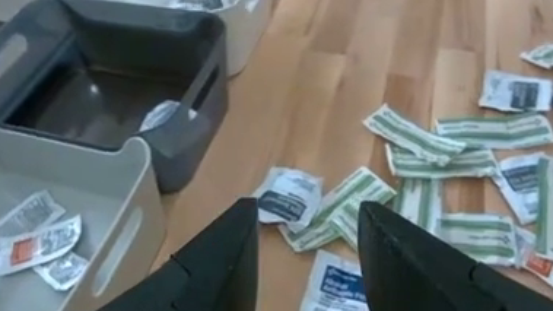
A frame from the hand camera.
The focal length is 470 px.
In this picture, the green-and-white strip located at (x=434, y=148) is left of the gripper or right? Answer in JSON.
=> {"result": "right"}
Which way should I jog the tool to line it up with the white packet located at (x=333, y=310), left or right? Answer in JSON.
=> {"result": "right"}
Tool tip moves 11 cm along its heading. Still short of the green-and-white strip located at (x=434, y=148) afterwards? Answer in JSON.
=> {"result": true}
